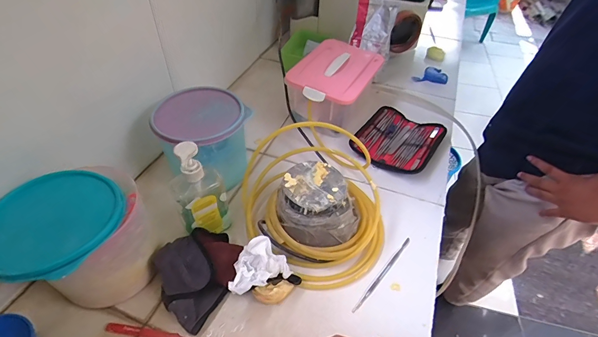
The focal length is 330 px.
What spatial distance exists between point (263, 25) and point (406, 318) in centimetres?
86.8

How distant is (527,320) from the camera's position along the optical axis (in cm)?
129.2

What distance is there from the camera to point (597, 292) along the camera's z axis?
54.29 inches

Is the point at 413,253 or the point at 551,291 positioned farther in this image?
the point at 551,291

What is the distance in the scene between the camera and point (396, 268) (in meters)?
0.56

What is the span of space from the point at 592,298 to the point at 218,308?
1.61 metres

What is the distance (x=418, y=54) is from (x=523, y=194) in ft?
1.93

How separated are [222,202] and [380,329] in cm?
31.3

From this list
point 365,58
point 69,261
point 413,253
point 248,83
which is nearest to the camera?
point 69,261

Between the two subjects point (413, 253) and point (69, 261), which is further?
point (413, 253)

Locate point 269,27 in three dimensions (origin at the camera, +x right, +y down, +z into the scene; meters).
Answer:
(-0.091, -0.432, 1.019)

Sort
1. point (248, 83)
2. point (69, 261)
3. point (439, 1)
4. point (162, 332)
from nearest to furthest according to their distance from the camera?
point (69, 261), point (162, 332), point (248, 83), point (439, 1)

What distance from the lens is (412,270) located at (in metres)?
0.56

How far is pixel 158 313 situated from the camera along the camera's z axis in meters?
0.50

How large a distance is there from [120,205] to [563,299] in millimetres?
1683

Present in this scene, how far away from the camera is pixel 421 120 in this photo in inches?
36.05

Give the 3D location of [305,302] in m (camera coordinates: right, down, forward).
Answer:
(0.009, 0.209, 0.517)

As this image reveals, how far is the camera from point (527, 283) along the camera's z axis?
1407 millimetres

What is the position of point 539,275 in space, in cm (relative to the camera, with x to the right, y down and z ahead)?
(104.6, 46.6, 144.5)

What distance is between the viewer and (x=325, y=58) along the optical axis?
0.77 meters

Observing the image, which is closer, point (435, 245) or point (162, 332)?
point (162, 332)

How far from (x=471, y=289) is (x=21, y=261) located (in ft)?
3.93

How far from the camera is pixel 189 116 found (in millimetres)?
595
